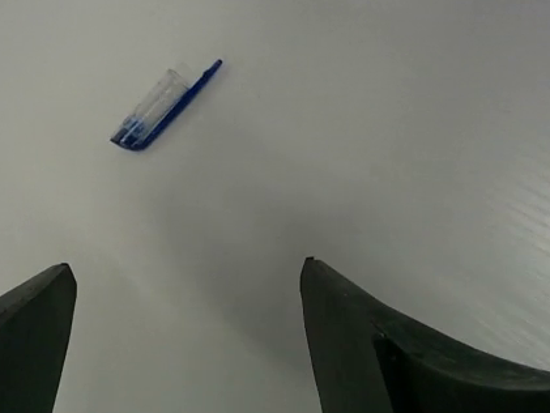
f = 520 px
Distance, please: fingertips to the blue pen seen at (171, 94). 8.1cm
